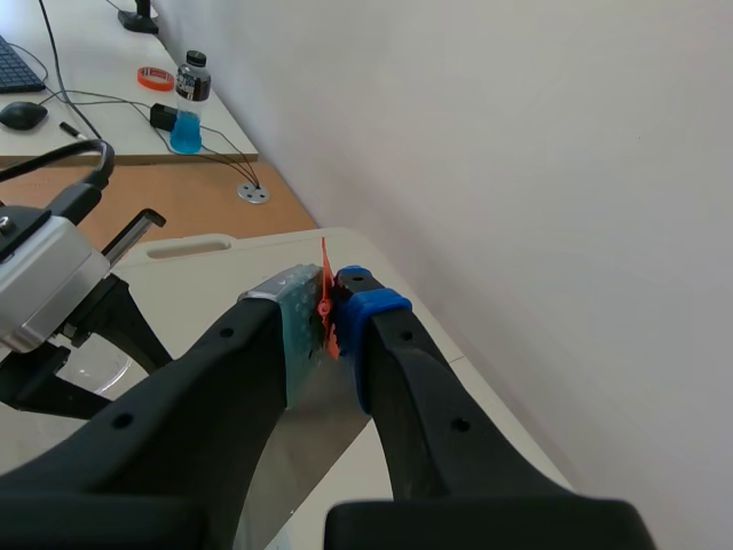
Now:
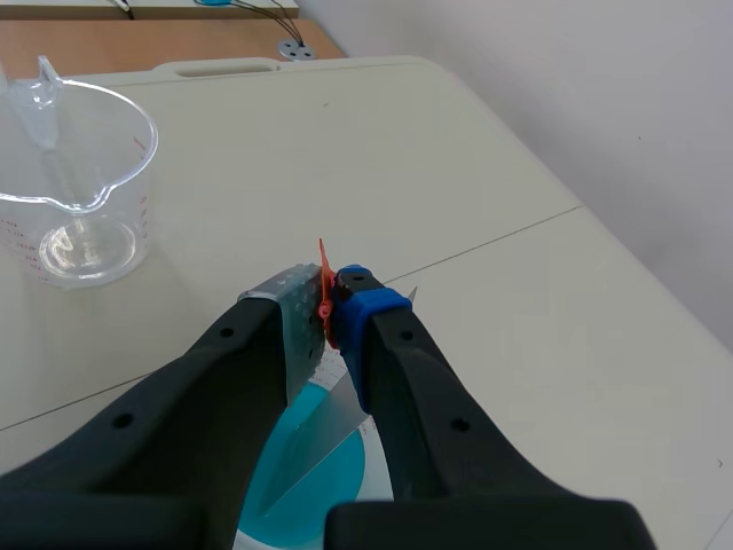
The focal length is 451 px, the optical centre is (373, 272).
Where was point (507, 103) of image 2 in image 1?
[422, 254]
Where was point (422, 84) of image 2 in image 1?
[345, 253]
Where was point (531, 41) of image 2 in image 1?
[437, 212]
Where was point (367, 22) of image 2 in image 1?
[313, 173]
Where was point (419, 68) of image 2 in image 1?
[345, 238]
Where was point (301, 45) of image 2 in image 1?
[257, 187]
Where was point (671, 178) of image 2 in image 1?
[540, 327]
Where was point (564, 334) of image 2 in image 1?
hidden
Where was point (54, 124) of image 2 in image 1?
hidden
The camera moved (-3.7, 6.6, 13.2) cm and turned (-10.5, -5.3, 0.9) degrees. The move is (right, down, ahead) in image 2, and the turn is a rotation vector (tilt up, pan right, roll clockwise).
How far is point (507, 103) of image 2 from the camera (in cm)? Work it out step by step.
Match in image 1: (422, 254)
Lens distortion: small
With the camera's turn undone = (422, 254) rotated by (10.5, 5.3, -0.9) degrees = (466, 168)
Disparity in y = 168 - 103 = 65 px
Pixels from centre = 168 - 272 = -104 px
Depth = (focal length · move down - pixels from centre · move ahead) / disparity = (451 · 6.6 - (-104) · 13.2) / 65 = (2976.6 - (-1372.8)) / 65 = 4349.4 / 65 = 66.9 cm
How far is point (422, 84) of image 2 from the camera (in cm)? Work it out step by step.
Match in image 1: (345, 253)
Lens distortion: small
With the camera's turn undone = (345, 253) rotated by (10.5, 5.3, -0.9) degrees = (386, 169)
Disparity in y = 169 - 84 = 85 px
Pixels from centre = 169 - 272 = -103 px
Depth = (focal length · move down - pixels from centre · move ahead) / disparity = (451 · 6.6 - (-103) · 13.2) / 85 = (2976.6 - (-1359.6)) / 85 = 4336.2 / 85 = 51.0 cm
